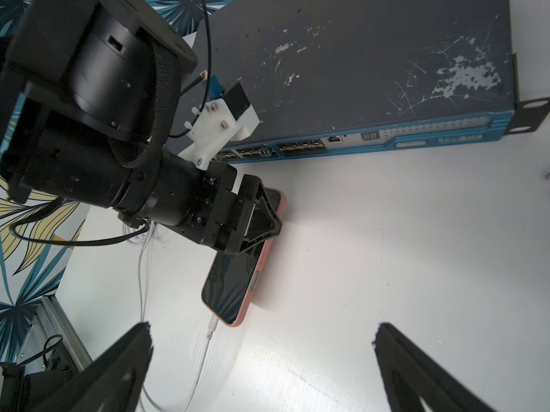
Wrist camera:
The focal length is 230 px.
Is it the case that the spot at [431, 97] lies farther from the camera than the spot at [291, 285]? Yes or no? no
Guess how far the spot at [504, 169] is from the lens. 20.2cm
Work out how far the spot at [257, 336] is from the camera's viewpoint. 27.1cm
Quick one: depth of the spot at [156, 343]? 34.7cm
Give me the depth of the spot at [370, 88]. 23.4cm
